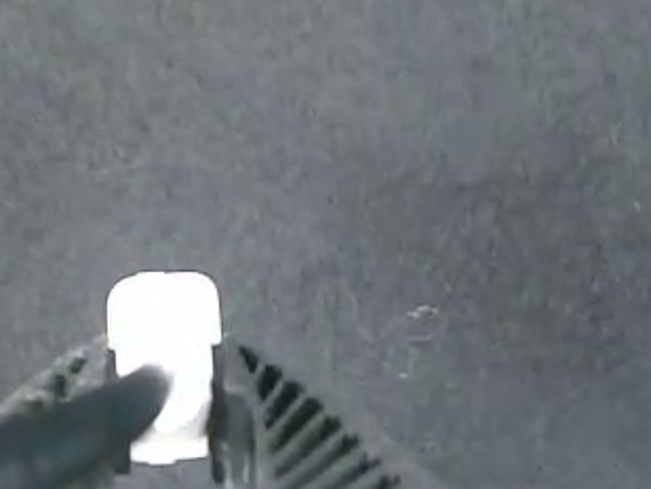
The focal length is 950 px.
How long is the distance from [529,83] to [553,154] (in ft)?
0.048

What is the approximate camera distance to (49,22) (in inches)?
7.65

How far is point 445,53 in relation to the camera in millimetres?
190

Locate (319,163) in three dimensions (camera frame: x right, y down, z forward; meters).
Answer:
(-0.001, -0.016, 0.188)

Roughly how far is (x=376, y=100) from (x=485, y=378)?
0.188 feet

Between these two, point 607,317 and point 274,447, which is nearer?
point 274,447

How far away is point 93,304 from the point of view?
7.31 inches

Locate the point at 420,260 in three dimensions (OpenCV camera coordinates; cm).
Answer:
(1.8, 0.3, 18.5)

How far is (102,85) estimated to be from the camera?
19.2 centimetres

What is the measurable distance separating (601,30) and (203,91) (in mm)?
78

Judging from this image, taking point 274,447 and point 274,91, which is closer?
point 274,447

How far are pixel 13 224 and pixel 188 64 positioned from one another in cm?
4.8

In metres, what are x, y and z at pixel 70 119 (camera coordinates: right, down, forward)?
(-0.052, -0.026, 0.191)

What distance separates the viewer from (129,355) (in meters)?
0.121

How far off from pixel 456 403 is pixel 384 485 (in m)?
0.082

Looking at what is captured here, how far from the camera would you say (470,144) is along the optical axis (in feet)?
0.614

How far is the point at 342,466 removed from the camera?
10.4 cm

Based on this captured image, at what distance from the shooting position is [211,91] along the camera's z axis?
191mm

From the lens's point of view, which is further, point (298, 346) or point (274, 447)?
point (298, 346)

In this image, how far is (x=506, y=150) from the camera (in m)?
0.187

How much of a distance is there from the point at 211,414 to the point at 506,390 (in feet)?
0.243
